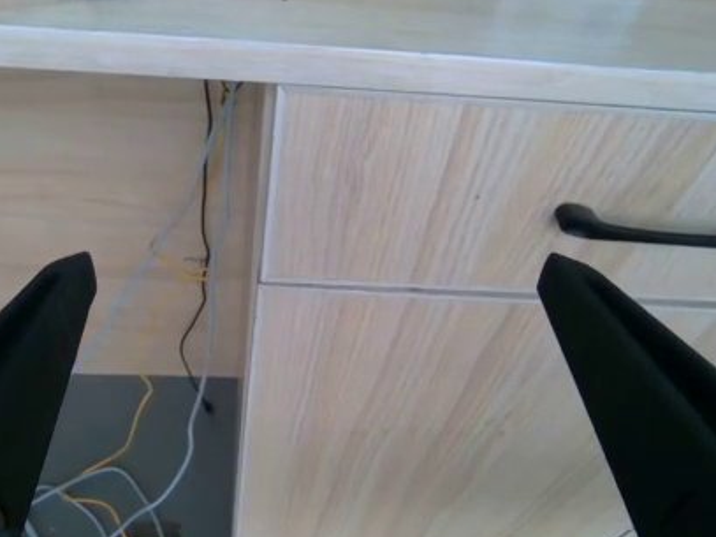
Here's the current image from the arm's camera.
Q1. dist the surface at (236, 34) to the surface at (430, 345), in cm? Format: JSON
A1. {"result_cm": 23.7}

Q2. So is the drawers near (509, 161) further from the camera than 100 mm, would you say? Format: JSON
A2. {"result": true}

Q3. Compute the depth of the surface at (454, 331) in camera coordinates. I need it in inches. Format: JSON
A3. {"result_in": 15.4}

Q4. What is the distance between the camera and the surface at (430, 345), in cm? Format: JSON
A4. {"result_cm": 40.0}

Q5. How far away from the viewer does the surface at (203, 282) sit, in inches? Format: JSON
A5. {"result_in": 40.2}

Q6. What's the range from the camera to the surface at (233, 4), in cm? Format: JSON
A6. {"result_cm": 28.0}

